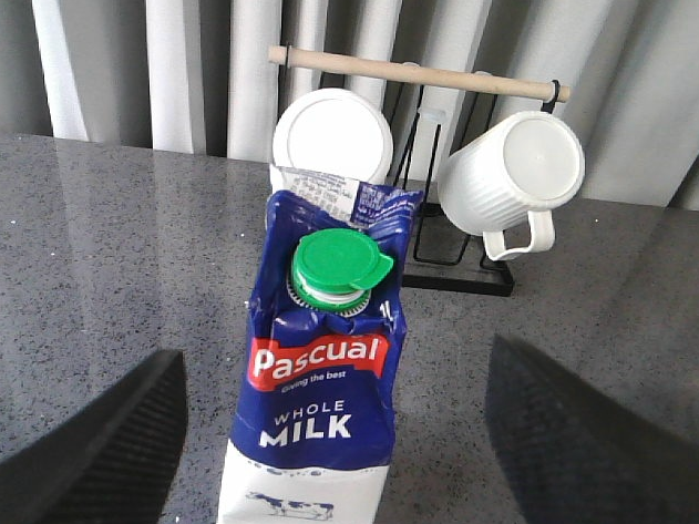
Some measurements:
Is the point at column 192, row 221 or is the milk at column 324, row 376 the farther one from the camera? Answer: the point at column 192, row 221
Camera-to-point at column 139, row 120 range? Answer: about 24.3 inches
With the point at column 361, row 245 as zero, what's the depth of the point at column 3, row 60? Answer: about 14.7 inches
